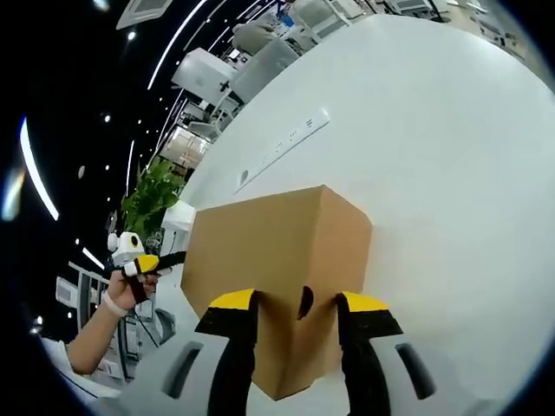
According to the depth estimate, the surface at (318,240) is 4.2 inches from the camera.
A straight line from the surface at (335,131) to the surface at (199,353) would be 12.1 inches long.
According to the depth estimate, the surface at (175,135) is 180.4 inches from the camera.
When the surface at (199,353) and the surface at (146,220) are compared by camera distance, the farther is the surface at (146,220).
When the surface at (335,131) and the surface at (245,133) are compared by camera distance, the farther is the surface at (245,133).
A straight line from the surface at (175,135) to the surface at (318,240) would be 244.4 inches long.
